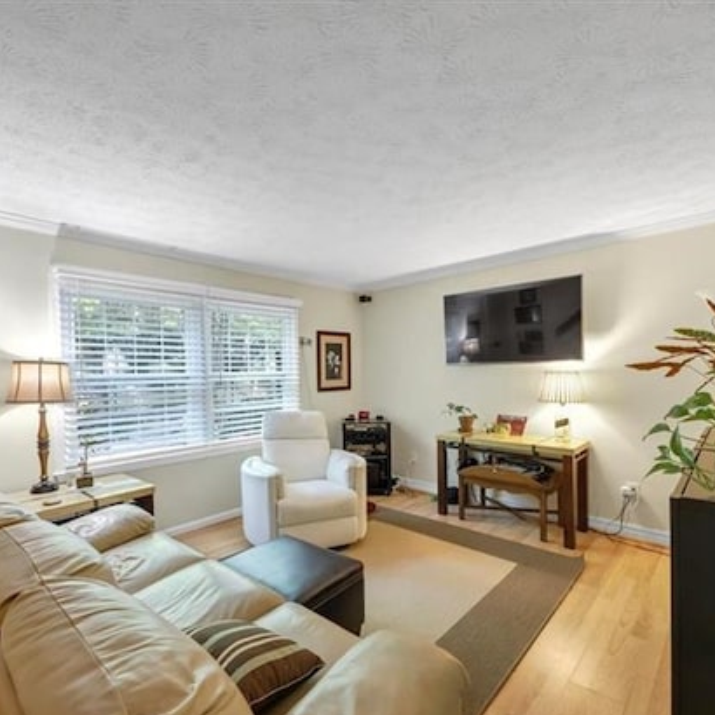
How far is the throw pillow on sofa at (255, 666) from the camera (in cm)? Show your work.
Endpoints: (194, 628), (264, 710)
True size ≈ 27.4 cm
Size in the image = √((264 - 194)² + (710 - 628)²) = 108 px
Focal length ≈ 410 px
Depth = focal length · true size / size in the image = 410 · 27.4 / 108 = 104.0 cm
